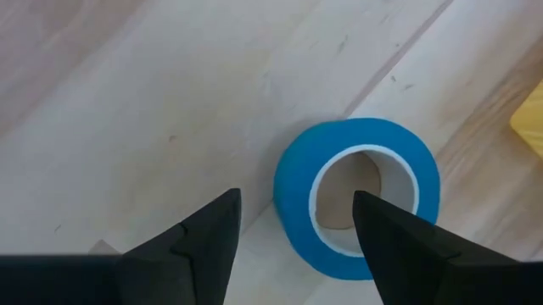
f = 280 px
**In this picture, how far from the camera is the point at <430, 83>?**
123 millimeters.

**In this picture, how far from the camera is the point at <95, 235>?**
109 millimeters.

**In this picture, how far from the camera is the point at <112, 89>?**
107 millimeters.

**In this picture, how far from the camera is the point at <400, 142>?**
97 millimeters.

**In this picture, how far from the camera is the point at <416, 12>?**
119 millimeters.

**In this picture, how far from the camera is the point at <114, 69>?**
106 millimeters.

